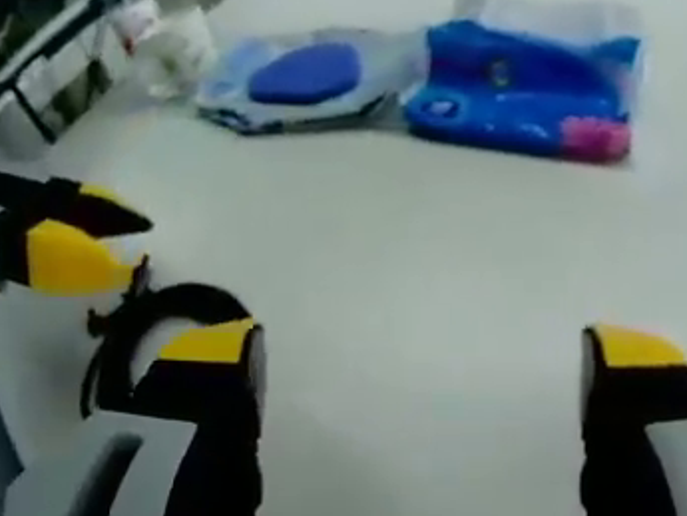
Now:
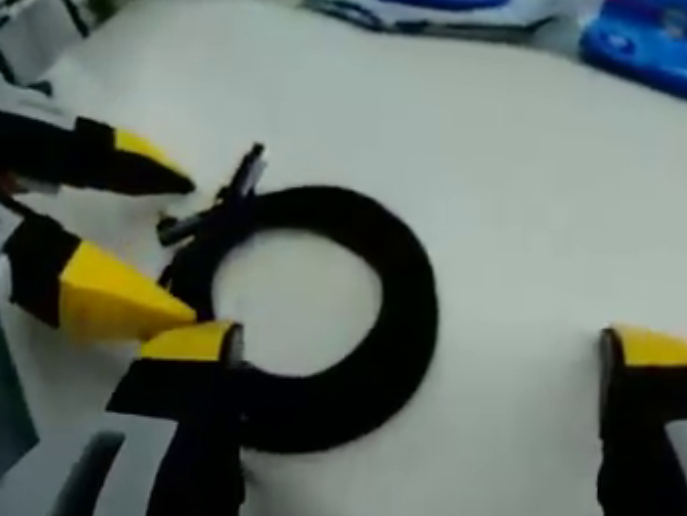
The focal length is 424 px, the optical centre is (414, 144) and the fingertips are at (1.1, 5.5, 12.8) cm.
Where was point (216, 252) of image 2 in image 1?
[128, 343]
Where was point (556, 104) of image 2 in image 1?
[379, 182]
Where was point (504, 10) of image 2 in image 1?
[345, 97]
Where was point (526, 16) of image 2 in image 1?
[361, 100]
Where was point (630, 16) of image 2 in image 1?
[457, 78]
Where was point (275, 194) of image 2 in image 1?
[165, 290]
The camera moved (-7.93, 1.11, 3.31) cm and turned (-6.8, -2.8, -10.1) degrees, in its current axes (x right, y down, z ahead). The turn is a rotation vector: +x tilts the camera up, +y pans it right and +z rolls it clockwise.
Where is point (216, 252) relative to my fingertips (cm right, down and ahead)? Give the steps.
Same point in image 1: (128, 343)
Lens distortion: too large to triangulate
Depth by eye ~ 15.6 cm
Right of the camera ~ -8.1 cm
Down from the camera ~ 4.4 cm
Offset = (right, down, depth) - fingertips = (-8.1, 4.4, 15.6) - (1.1, 5.5, 12.8) = (-9.2, -1.1, 2.8) cm
Is that point where the fingertips would close? no
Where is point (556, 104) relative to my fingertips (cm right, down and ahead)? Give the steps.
Same point in image 1: (379, 182)
Lens distortion: small
Corrected for the turn = (379, 182) rotated by (6.8, 2.8, 10.1) degrees = (398, 127)
Disparity in x = 398 - 556 = -158 px
Pixels from centre = 398 - 414 = -16 px
Depth = (focal length * move right - pixels from centre * move ahead) / disparity = (424 * (-7.93) - (-16) * 3.31) / (-158) = (-3362.32 - (-52.96)) / (-158) = -3309.36 / (-158) = 20.9 cm
Right of the camera ~ 7.3 cm
Down from the camera ~ -2.0 cm
Offset = (right, down, depth) - fingertips = (7.3, -2.0, 20.9) - (1.1, 5.5, 12.8) = (6.2, -7.5, 8.1) cm
Is that point where the fingertips would close? no
